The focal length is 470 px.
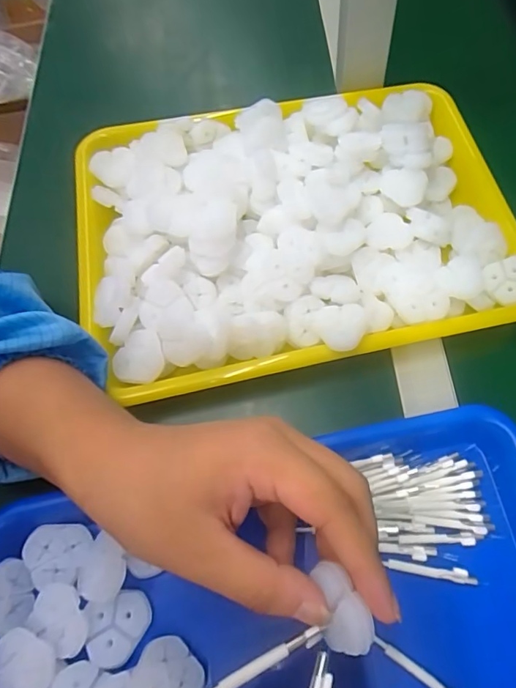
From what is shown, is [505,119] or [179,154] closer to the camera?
[179,154]

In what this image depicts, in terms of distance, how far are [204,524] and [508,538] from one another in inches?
7.69

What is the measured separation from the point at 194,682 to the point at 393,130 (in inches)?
15.34

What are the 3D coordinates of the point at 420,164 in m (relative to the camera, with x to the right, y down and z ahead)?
(0.134, -0.146, 0.355)

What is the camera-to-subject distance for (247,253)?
0.354 m

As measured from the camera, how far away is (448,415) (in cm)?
29.2

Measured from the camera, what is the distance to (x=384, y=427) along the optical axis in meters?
0.292

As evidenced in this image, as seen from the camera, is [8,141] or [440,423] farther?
[8,141]

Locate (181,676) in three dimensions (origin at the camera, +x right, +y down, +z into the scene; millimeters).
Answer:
(-35, 173, 264)

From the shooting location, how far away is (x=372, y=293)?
13.33 inches

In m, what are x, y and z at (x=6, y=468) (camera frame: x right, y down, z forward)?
(-0.138, 0.069, 0.295)

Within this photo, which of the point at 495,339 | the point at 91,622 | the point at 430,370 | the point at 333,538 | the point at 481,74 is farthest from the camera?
the point at 495,339

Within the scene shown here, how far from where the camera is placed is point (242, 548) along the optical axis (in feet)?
0.687

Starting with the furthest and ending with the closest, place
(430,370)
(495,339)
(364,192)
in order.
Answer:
(495,339) > (364,192) > (430,370)

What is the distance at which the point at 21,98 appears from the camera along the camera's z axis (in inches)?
31.32

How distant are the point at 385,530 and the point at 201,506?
134 mm

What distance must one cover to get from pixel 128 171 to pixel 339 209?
178 millimetres

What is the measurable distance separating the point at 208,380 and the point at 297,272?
0.097 m

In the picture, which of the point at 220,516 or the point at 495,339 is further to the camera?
the point at 495,339

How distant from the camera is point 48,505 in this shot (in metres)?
0.303

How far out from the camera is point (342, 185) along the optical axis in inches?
13.87

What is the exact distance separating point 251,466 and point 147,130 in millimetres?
325

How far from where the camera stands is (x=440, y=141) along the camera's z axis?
1.314 feet
